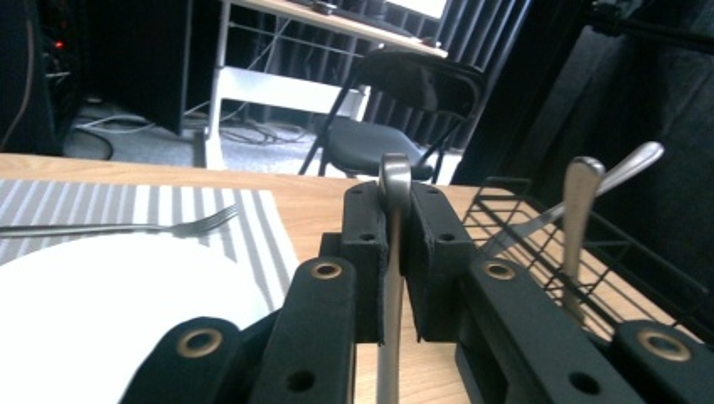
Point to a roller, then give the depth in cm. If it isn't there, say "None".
None
Quick sanity check: the spot at pixel (69, 21) more than 230 centimeters out from the camera?
No
Distance from camera: which is greater, the table knife at pixel (393, 191) or the spot at pixel (105, 24)? If it isn't there, say "None".
spot at pixel (105, 24)
How far away does the spot at pixel (261, 61) sit from the point where this was shot (cm)? Number only.
187.3
